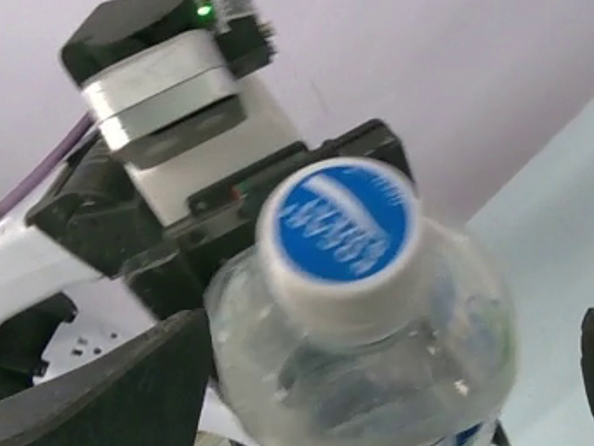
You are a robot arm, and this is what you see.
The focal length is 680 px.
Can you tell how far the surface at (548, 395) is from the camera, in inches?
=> 20.8 in
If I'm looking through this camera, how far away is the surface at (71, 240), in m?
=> 0.369 m
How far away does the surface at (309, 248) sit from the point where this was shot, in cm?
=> 13.3 cm
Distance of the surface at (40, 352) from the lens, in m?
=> 0.542 m
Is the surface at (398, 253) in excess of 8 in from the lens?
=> no
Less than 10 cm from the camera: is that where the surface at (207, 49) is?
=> no
